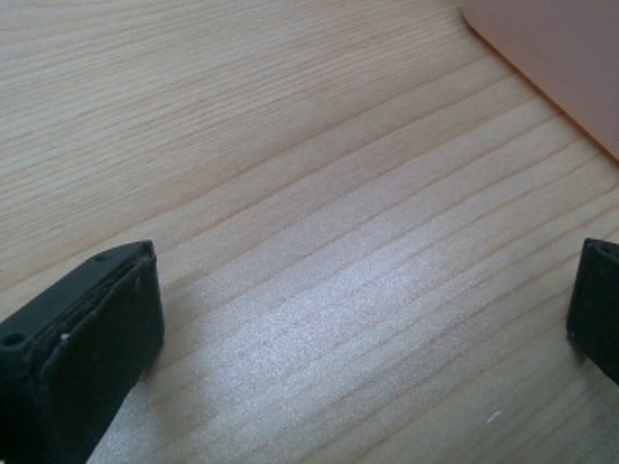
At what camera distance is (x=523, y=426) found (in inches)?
3.68

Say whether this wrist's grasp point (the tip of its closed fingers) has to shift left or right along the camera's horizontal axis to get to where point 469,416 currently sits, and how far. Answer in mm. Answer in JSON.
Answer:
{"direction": "right", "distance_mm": 24}

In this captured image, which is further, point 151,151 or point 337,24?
point 337,24

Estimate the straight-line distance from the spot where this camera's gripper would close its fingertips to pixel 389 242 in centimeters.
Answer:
1.1

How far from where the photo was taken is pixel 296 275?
0.360 ft

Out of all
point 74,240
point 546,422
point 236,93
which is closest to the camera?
point 546,422

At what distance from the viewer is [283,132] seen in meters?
0.13

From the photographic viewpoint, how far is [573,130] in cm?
12.9

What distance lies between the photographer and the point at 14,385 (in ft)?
0.18

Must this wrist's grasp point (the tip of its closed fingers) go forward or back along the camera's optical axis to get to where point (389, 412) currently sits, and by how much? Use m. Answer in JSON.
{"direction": "back", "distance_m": 0.018}

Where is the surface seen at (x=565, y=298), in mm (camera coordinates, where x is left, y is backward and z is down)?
(-66, -106, 17)

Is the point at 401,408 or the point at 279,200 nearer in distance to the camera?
the point at 401,408

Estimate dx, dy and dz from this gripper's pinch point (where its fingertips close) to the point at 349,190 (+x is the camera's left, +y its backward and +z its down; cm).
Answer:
(0.1, -0.7, -1.9)

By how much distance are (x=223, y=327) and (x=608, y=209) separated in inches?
4.38

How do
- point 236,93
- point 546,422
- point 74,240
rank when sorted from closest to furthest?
point 546,422
point 74,240
point 236,93

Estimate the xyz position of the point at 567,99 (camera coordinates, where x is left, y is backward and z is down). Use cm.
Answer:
(-7.9, -12.5, -4.0)

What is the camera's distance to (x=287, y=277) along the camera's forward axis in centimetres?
11.0

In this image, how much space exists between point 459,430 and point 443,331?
0.073ft

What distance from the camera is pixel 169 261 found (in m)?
0.11

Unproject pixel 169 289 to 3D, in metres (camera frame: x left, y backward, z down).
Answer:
(0.036, -0.109, 0.015)

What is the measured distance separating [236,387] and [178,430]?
15 mm

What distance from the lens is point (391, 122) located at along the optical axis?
13.1 centimetres

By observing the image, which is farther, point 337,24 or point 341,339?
point 337,24

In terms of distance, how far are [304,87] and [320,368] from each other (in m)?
0.09

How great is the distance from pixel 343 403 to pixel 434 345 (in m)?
0.03

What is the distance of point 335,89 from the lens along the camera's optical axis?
136mm

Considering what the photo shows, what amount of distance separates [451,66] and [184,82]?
89 mm
